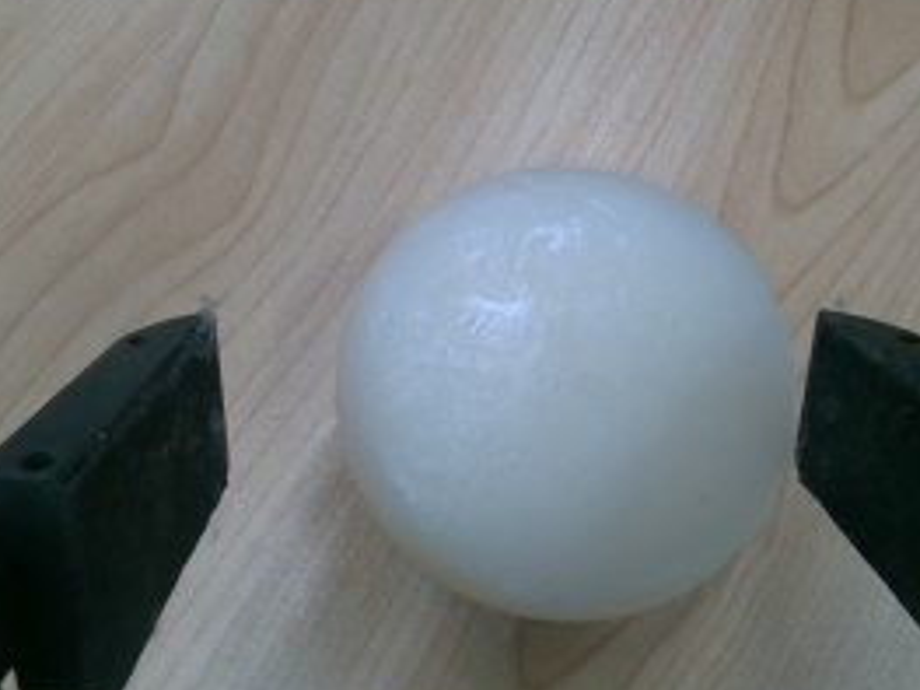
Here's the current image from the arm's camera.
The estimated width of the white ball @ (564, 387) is 6 cm.
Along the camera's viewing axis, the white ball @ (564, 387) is 10 cm out.
